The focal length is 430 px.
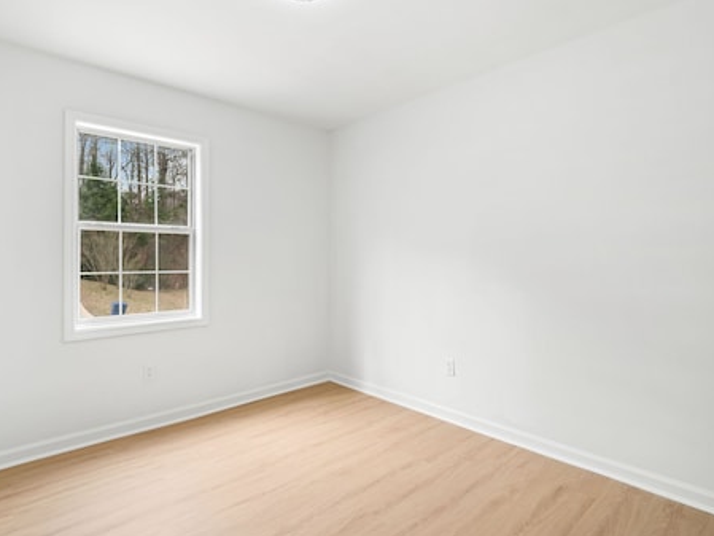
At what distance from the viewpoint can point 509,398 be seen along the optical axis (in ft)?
10.4

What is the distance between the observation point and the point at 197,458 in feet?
9.28

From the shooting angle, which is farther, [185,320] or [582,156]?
[185,320]

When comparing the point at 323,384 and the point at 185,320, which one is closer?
the point at 185,320

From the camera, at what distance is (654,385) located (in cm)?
253

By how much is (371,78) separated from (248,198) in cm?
152

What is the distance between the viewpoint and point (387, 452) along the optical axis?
117 inches

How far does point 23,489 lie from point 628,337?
3.58 m

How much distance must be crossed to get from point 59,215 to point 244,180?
150cm

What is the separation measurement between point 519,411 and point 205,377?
246 centimetres

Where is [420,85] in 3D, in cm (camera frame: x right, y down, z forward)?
(50, -148, 342)

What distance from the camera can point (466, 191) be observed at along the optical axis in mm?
3383

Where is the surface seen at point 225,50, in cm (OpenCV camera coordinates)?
(-89, -146, 277)

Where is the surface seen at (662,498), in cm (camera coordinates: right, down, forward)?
(164, 124, 247)

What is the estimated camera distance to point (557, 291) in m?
2.89

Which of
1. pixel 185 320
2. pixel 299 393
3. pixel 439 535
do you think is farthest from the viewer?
pixel 299 393

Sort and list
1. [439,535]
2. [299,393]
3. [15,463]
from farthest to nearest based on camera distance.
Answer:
[299,393]
[15,463]
[439,535]

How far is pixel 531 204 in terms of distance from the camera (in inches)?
118

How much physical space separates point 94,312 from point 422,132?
116 inches

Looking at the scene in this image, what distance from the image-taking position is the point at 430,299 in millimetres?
3654

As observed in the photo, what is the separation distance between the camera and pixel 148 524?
214 cm

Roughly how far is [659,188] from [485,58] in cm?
139
